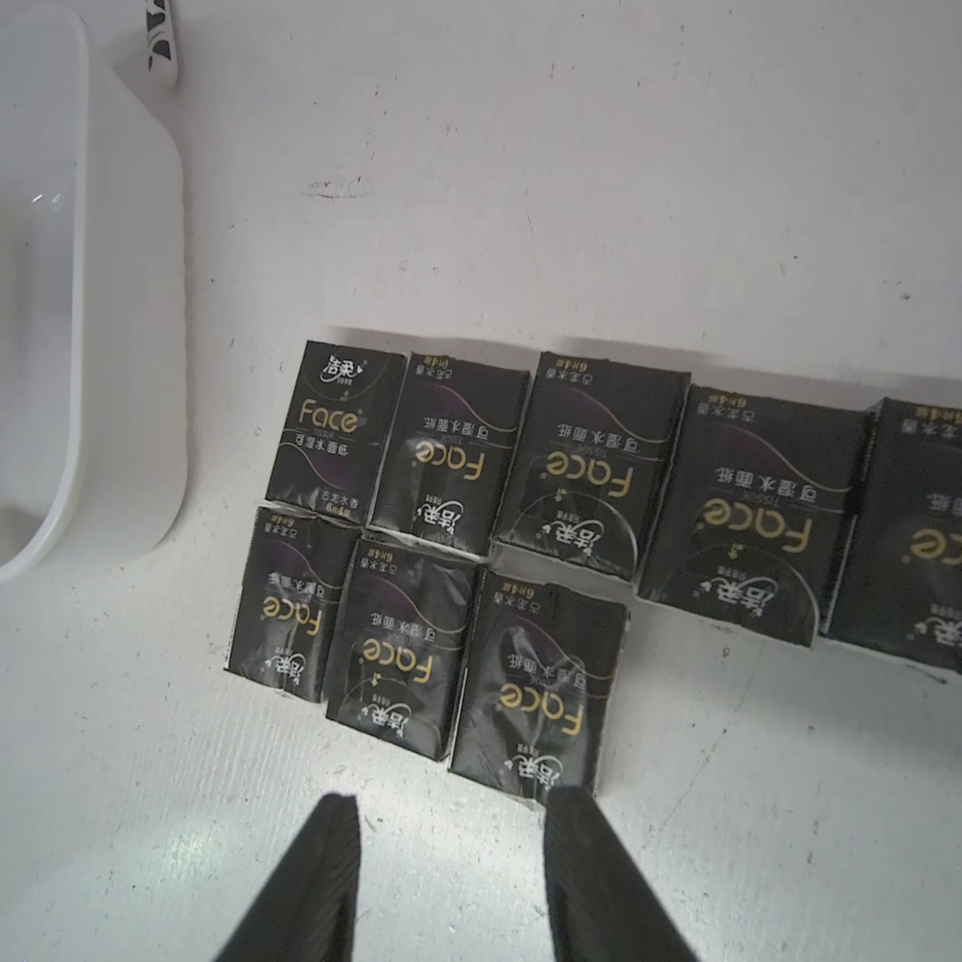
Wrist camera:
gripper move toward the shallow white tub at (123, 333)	5 inches to the left, 2 inches up, 6 inches forward.
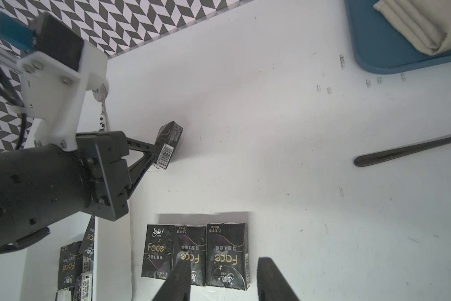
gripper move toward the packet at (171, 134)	2 inches to the left, 0 inches up, 7 inches forward.
